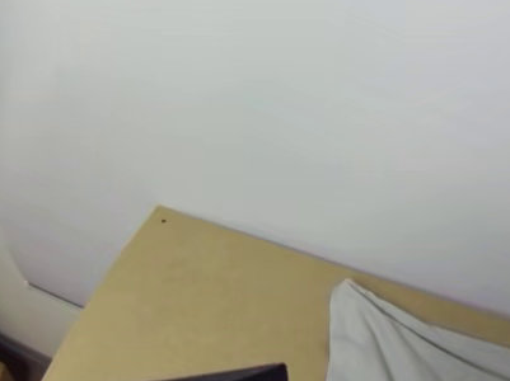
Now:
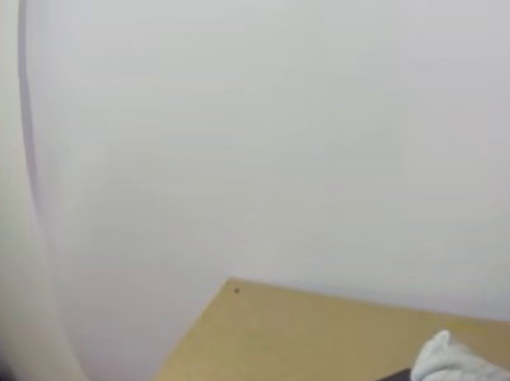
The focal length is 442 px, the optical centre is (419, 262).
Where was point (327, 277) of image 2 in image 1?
[245, 217]
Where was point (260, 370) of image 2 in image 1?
[176, 305]
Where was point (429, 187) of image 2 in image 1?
[349, 158]
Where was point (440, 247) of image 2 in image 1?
[350, 210]
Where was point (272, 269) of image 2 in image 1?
[197, 203]
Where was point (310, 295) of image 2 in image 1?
[228, 230]
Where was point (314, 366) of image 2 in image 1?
[223, 306]
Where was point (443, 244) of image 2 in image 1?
[353, 208]
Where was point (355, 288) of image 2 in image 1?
[269, 231]
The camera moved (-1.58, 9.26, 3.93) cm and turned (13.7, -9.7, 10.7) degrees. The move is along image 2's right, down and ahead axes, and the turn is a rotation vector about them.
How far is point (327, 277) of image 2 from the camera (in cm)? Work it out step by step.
In image 1: (245, 217)
Lens distortion: too large to triangulate
Depth by eye ~ 54.5 cm
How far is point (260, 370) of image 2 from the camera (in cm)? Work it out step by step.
In image 1: (176, 305)
Lens distortion: too large to triangulate
Depth by eye ~ 42.0 cm
